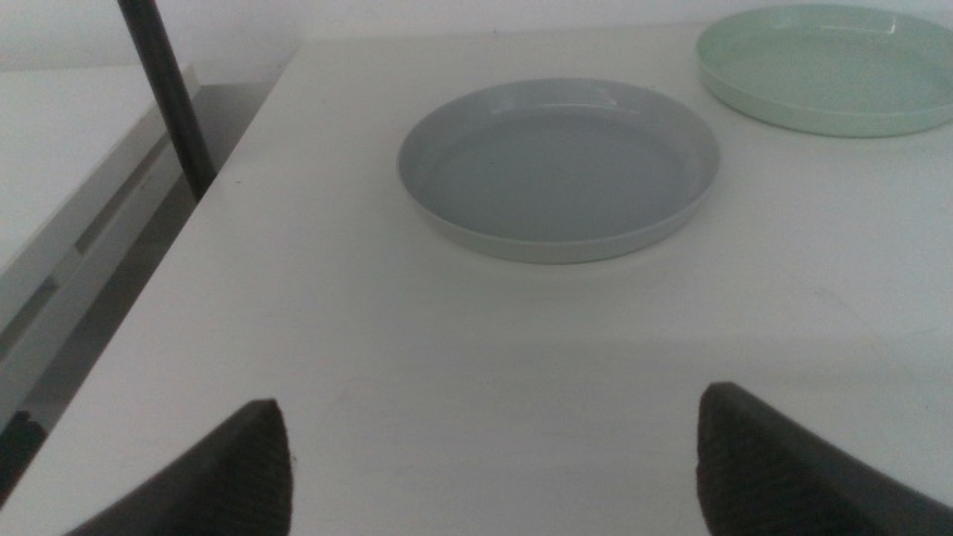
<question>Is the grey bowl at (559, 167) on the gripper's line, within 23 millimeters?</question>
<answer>No</answer>
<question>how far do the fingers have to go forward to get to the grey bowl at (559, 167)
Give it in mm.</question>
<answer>308</answer>
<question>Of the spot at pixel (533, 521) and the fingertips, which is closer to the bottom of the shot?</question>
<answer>The spot at pixel (533, 521)</answer>
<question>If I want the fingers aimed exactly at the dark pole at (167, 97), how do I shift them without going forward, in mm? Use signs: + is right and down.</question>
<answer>-188, -23</answer>
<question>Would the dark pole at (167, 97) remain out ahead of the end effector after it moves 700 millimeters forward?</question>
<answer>No</answer>
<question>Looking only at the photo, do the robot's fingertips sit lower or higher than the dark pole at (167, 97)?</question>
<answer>Lower</answer>
